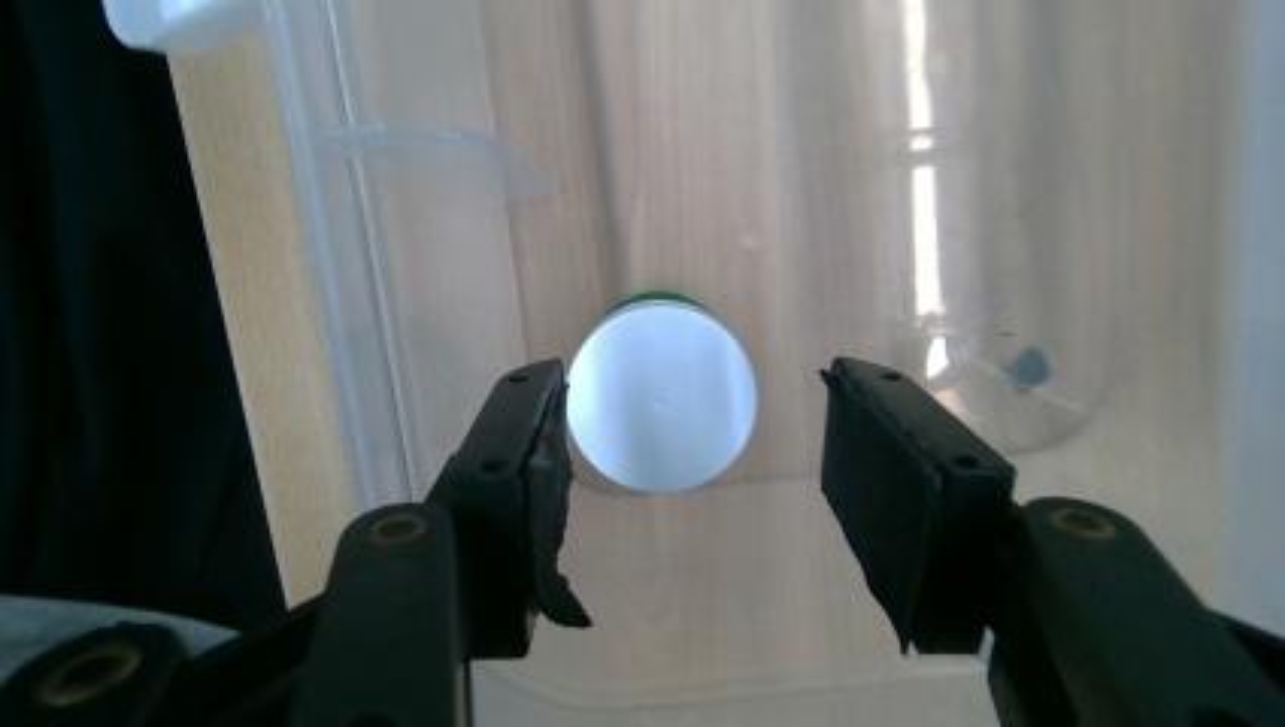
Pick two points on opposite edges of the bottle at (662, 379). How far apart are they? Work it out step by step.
Physical size ~ 4.1 cm
Edge pixels: (662, 298), (662, 492)
Size in the image = 492 - 298 = 194 px
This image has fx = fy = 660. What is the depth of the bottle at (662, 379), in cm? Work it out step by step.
Depth = focal length * physical size / size in the image = 660 * 4.1 / 194 = 13.9 cm
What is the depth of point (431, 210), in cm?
18.8
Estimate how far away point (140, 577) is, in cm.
25.4
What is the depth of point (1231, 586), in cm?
20.7
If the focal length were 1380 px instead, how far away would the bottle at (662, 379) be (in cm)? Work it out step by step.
Depth = focal length * physical size / size in the image = 1380 * 4.1 / 194 = 29.2 cm
